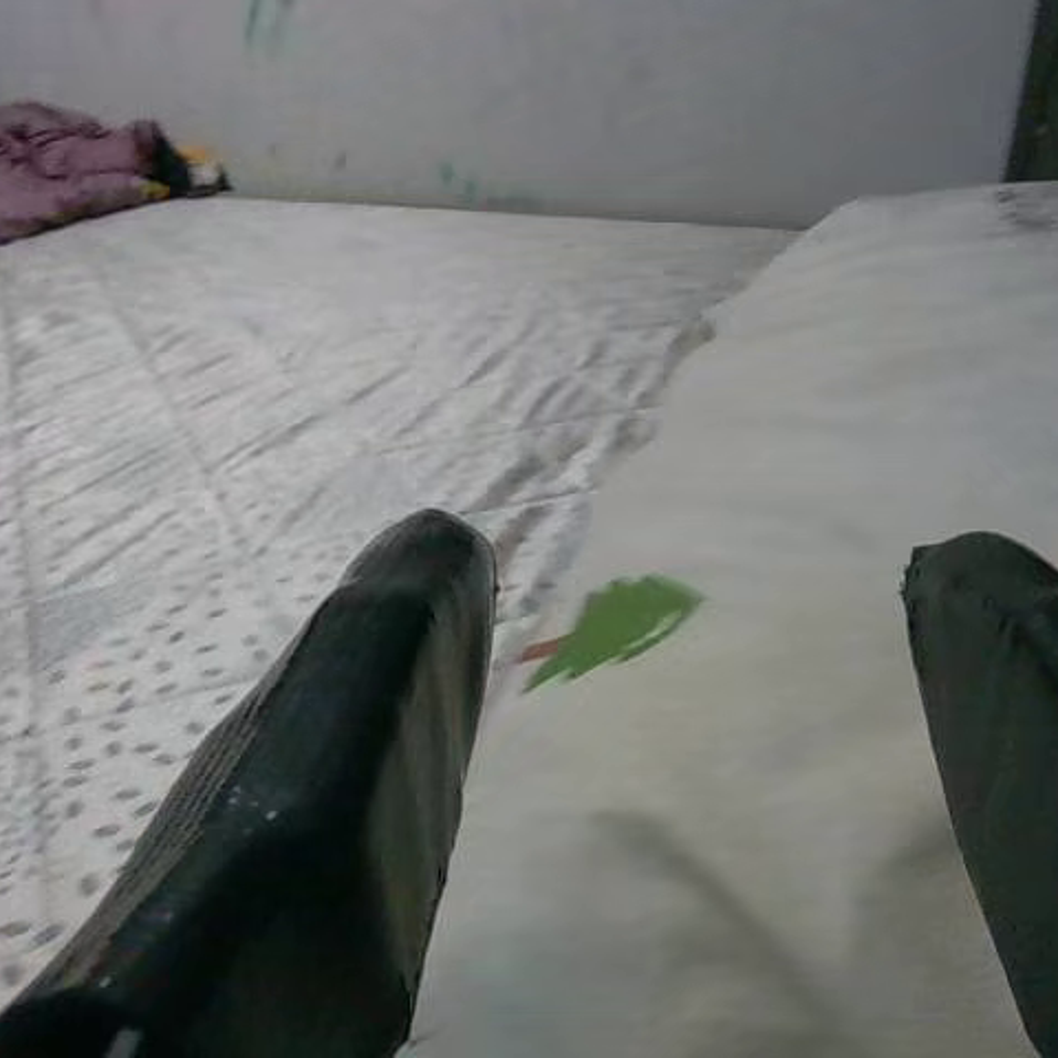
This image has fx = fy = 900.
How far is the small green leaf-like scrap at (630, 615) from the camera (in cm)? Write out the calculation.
True size ≈ 4.4 cm
Edge pixels: (540, 661), (688, 587)
Size in the image = √((688 - 540)² + (661 - 587)²) = 165 px
Distance = focal length × true size / size in the image = 900 × 4.4 / 165 = 24.0 cm
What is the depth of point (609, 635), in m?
0.221
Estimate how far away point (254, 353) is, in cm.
75.9
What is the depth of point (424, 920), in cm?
7.4
